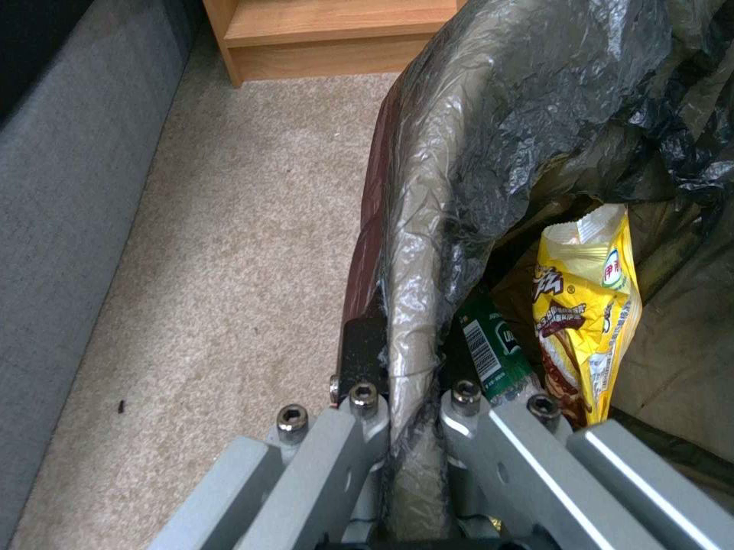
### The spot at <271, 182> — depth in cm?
about 55.7 cm

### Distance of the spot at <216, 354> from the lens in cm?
about 44.6 cm

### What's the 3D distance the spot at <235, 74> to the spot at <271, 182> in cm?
about 20.8 cm

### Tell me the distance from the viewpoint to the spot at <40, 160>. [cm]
about 40.6 cm

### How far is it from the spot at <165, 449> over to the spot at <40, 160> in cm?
about 27.5 cm

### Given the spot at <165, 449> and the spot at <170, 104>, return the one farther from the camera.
the spot at <170, 104>

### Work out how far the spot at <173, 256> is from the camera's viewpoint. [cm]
about 51.8 cm

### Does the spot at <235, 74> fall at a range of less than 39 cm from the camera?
no

